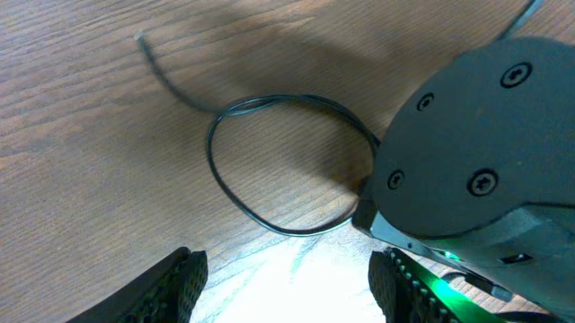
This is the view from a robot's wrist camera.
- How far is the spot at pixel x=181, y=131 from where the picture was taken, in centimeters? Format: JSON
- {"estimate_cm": 26.5}
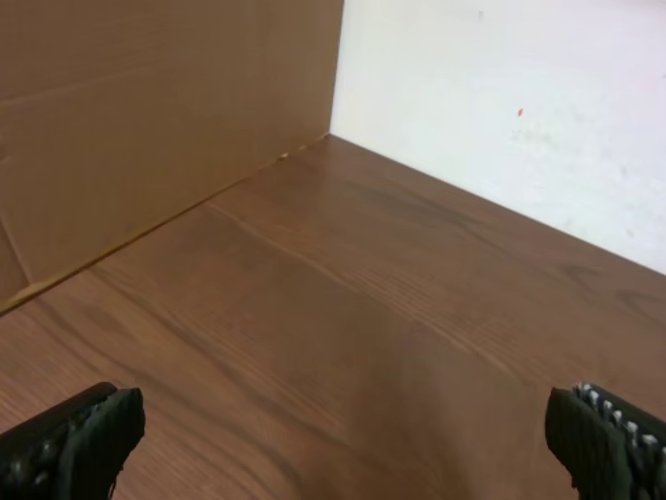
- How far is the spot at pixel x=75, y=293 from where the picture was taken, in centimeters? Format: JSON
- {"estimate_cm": 54.6}
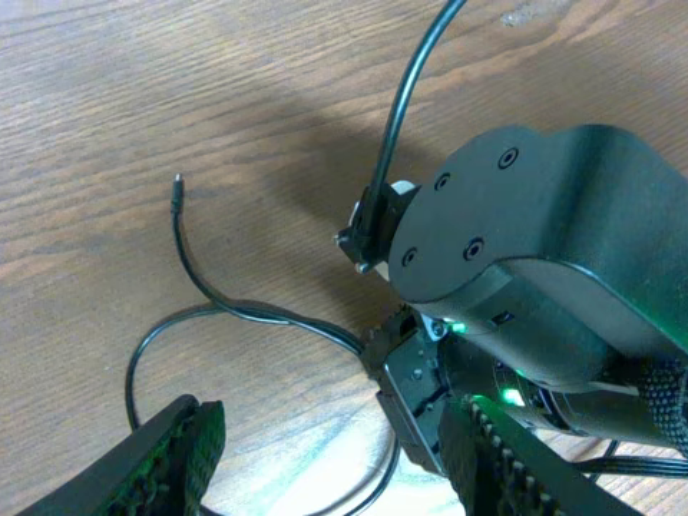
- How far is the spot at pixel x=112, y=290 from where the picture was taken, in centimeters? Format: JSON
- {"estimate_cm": 31.7}
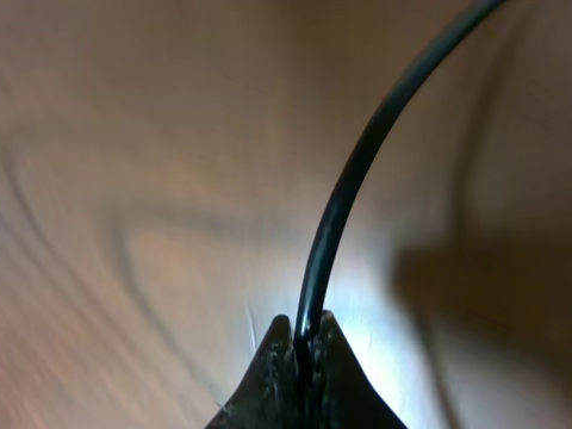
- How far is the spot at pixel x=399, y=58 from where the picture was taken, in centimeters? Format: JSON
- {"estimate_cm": 12.5}
